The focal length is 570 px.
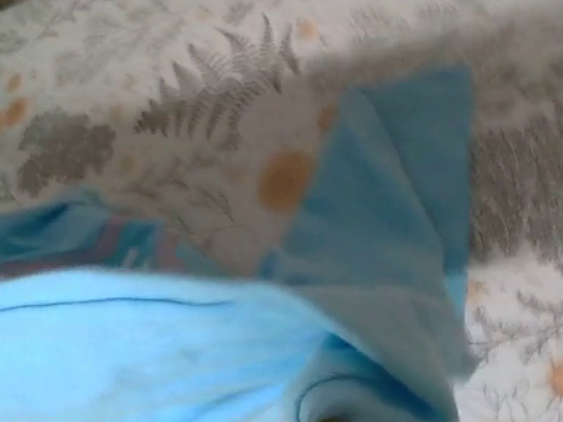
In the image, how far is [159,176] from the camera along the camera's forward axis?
0.458 m

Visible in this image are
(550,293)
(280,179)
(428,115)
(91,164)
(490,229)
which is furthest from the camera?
(91,164)

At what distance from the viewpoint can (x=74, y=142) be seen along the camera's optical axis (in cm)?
52.3

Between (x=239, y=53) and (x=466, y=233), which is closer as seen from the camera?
(x=466, y=233)

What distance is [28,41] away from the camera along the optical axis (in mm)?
613

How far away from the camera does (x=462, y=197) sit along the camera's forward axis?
331 mm

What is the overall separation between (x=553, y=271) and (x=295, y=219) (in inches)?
6.30

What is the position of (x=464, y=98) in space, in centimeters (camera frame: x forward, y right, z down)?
(35.2, 11.3, -6.9)

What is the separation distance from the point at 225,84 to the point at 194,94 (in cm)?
2.9

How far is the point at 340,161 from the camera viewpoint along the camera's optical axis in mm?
371

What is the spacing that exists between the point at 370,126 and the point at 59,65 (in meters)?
0.353

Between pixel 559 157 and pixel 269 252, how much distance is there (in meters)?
0.186

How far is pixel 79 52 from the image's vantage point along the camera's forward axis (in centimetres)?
56.3

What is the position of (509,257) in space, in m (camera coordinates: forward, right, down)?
(0.310, 0.126, 0.026)

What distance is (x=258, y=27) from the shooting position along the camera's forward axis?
46.0 centimetres

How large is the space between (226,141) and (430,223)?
0.180 meters

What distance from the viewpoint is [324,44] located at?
42.2 centimetres

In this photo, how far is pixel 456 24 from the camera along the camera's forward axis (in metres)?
0.375

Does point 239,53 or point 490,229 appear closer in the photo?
point 490,229

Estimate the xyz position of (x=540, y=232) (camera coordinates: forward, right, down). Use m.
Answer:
(0.306, 0.142, 0.012)

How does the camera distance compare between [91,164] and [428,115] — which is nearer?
[428,115]

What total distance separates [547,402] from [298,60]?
0.933 feet

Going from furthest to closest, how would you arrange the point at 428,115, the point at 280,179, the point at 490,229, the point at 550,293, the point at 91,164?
1. the point at 91,164
2. the point at 280,179
3. the point at 428,115
4. the point at 490,229
5. the point at 550,293
